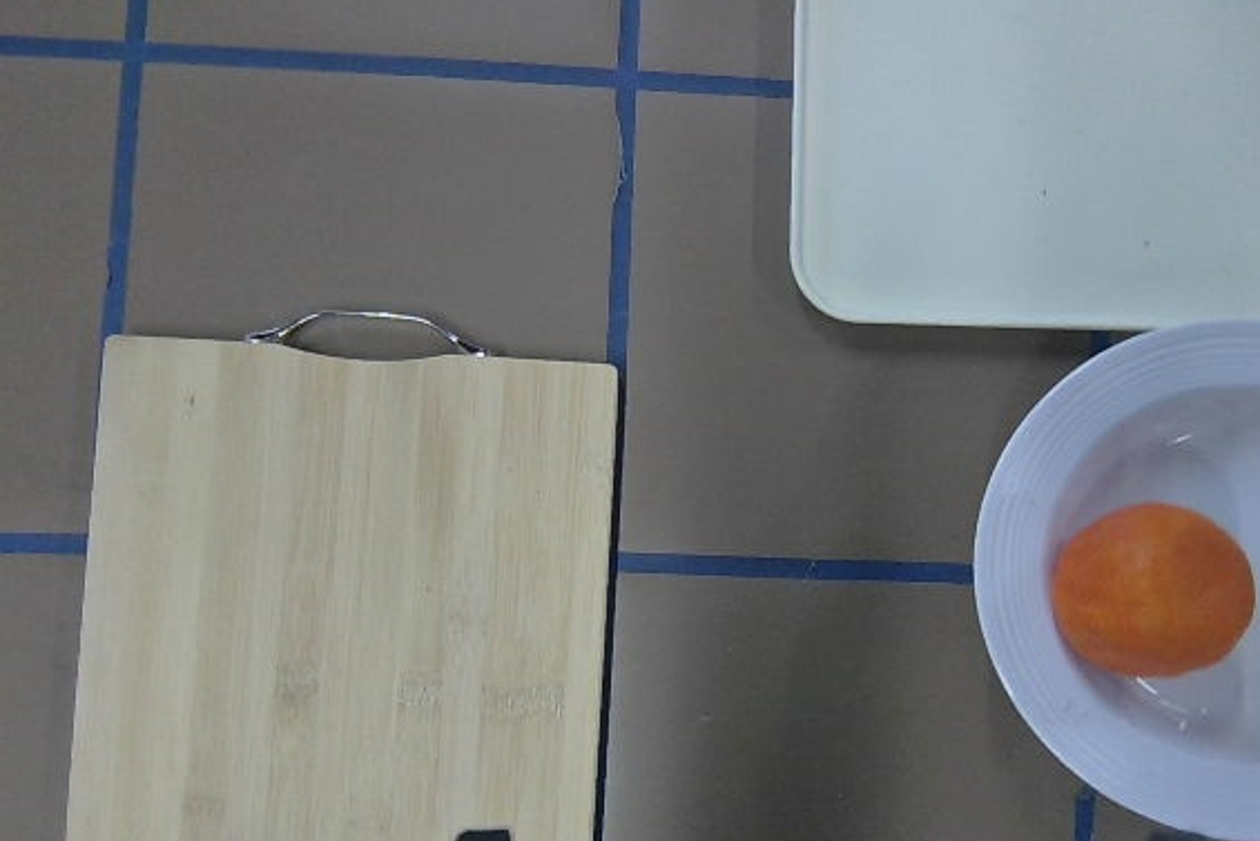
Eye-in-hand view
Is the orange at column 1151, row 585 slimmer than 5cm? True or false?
false
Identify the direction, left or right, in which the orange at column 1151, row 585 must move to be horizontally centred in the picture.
left
